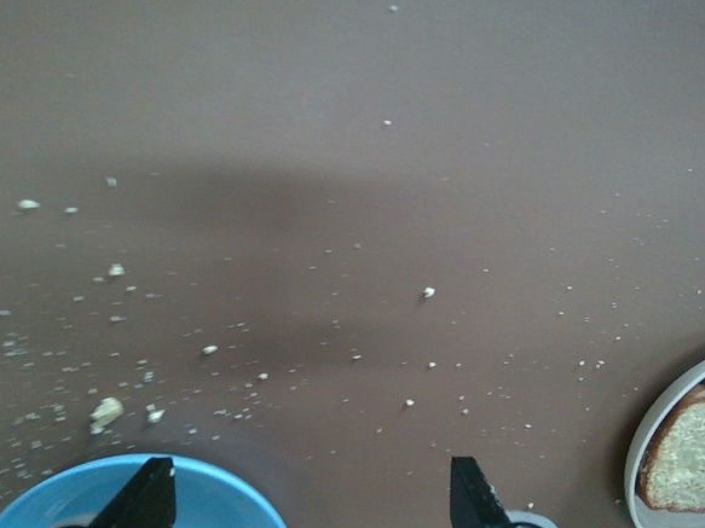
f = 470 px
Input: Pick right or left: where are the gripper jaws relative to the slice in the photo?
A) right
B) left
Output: B
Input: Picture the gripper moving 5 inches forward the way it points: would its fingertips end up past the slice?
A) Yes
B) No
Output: B
